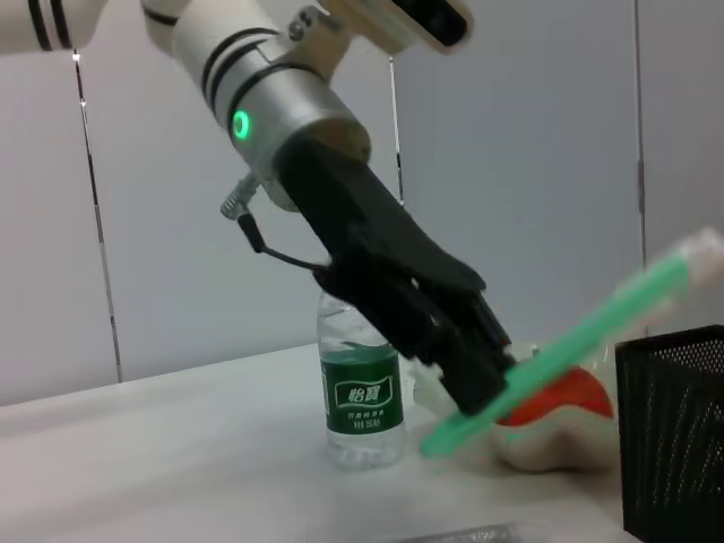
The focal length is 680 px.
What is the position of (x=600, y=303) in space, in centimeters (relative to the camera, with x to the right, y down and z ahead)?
(23.6, 3.1, 70.4)

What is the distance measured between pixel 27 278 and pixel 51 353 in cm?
9.2

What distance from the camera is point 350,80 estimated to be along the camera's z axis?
3.119 feet

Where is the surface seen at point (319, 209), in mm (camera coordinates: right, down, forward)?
(-25, -32, 345)

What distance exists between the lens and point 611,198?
0.673m

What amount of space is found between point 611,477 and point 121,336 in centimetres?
60.9

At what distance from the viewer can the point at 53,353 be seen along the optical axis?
0.818 m

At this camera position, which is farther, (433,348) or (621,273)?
(621,273)

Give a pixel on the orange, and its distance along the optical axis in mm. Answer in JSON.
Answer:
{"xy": [566, 396], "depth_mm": 469}

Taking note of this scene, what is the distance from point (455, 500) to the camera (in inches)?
17.80

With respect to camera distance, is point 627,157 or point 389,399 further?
point 627,157

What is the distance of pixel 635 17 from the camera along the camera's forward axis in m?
0.624

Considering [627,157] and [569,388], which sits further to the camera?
[627,157]

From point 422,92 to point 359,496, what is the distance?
0.606 meters

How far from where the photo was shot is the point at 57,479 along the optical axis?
0.548m

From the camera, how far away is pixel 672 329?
0.630m

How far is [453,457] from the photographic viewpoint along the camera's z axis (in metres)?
0.520

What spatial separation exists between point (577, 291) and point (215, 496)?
0.429 metres
